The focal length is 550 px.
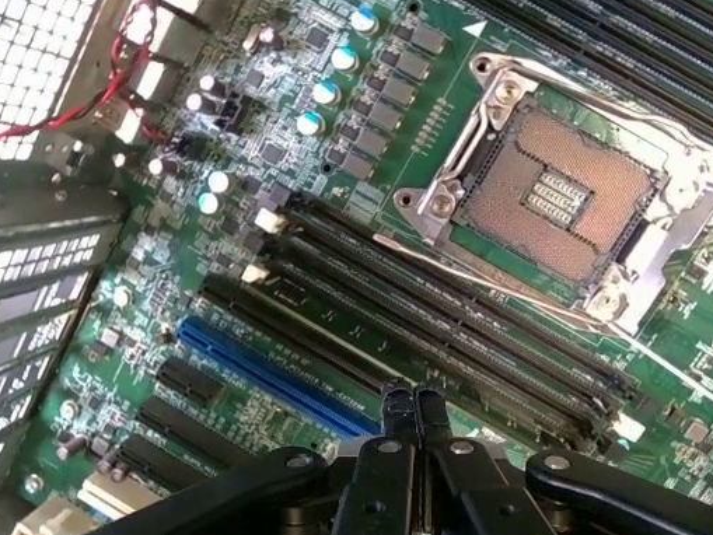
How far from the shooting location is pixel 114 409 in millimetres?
242

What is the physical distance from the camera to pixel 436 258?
0.208 meters

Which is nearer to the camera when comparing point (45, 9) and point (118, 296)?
point (45, 9)

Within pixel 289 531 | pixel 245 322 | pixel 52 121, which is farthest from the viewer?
pixel 245 322

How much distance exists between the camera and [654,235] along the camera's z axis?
19.0cm

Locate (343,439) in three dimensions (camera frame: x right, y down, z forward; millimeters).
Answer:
(-5, 70, 228)

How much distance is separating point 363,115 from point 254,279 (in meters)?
0.073

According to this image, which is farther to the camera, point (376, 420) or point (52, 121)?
point (376, 420)

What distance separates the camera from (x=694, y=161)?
188mm

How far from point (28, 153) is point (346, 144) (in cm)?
10.8

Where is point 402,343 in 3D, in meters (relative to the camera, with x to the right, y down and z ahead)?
(0.018, 0.029, 0.210)

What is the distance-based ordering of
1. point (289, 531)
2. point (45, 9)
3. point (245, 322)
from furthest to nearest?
point (245, 322), point (45, 9), point (289, 531)

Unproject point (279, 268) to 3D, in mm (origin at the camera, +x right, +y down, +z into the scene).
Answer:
(-29, 0, 213)

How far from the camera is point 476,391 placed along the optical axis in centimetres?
20.4

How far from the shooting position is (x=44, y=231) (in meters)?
0.181

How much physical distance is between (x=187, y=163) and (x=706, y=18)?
0.194m

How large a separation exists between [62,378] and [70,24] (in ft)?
0.490

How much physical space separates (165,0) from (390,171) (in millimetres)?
95

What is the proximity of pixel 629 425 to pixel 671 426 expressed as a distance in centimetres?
2.8

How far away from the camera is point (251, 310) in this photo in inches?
8.39

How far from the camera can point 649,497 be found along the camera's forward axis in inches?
3.54

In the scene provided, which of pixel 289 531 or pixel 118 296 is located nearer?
pixel 289 531

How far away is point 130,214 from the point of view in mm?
226
